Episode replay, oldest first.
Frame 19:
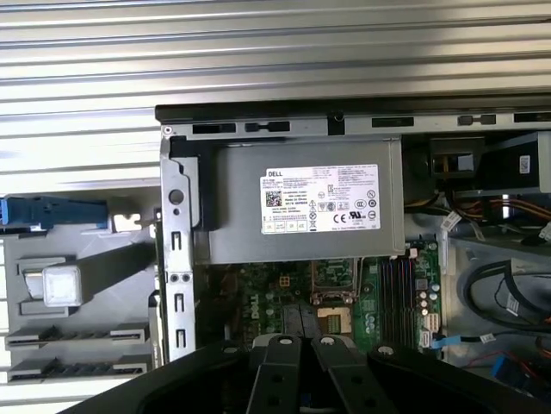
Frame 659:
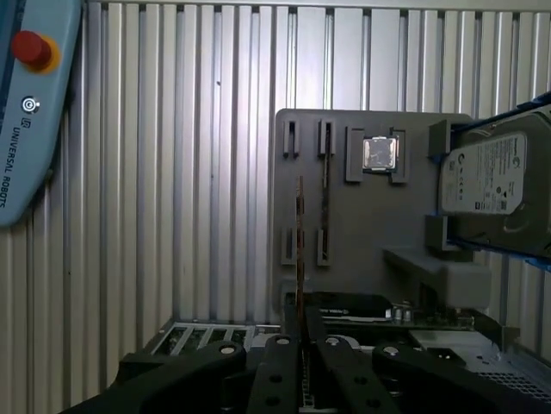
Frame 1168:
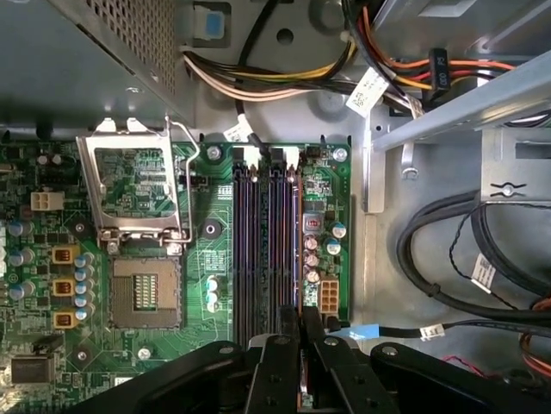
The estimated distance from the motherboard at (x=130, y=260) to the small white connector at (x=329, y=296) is 11 cm.
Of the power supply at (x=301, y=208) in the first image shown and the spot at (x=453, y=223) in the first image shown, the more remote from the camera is the spot at (x=453, y=223) in the first image shown.
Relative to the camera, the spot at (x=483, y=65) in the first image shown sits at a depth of 38 cm.
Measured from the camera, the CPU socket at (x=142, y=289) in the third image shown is 19 cm away.
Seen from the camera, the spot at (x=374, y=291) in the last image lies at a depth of 21 cm.
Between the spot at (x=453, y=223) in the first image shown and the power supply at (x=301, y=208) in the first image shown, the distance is 21 cm.
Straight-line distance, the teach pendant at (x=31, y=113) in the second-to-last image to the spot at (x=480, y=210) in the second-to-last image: 42 cm.
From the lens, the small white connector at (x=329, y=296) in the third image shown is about 19 cm away.
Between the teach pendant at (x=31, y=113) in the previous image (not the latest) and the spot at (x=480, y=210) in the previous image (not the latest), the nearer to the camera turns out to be the spot at (x=480, y=210) in the previous image (not the latest).
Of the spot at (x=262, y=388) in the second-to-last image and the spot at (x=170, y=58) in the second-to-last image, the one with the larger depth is the spot at (x=170, y=58) in the second-to-last image.
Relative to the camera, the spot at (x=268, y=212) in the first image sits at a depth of 22 cm.
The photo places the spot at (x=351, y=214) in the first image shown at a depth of 22 cm.
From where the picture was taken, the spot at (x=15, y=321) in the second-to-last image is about 37 cm away.
